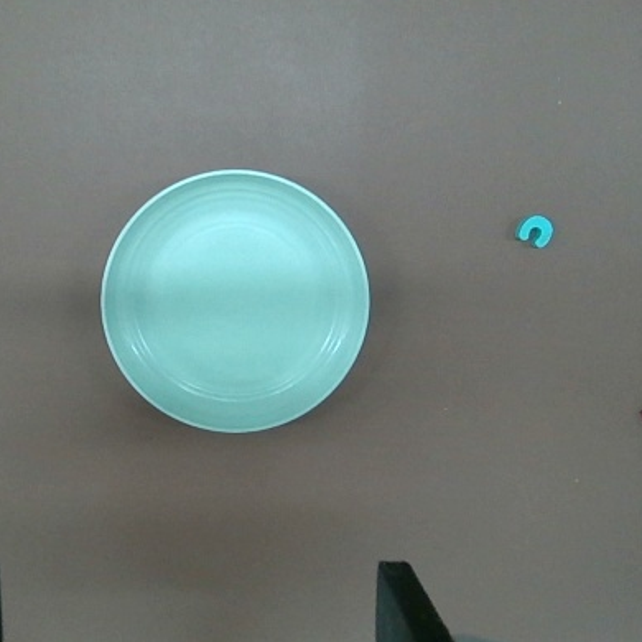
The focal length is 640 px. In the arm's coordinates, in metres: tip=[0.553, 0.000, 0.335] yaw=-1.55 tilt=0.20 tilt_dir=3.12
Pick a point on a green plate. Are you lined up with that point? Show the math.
Green plate: at (234, 287)
Going straight down, the gripper lands at: (219, 292)
Offset right in the picture ≈ 0.011 m
Offset up in the picture ≈ 0.004 m
Picture right, in the arm's axes = (cos(yaw), sin(yaw)) = (cos(-1.55), sin(-1.55)) = (0.021, -1.000)
Picture up, in the arm's axes = (-sin(yaw), cos(yaw)) = (1.000, 0.021)
Move = offset right × picture right + offset up × picture up = 0.011 × (0.021, -1.000) + 0.004 × (1.000, 0.021) = (0.004, -0.011) m
Goal = tip + move = (0.553, 0.000) + (0.004, -0.011) = (0.557, -0.011) m
Distance to move = √(0.004² + (-0.011)²) = 0.012 m
Lined up (within 0.02 m)? 0.012 < 0.02, so yes
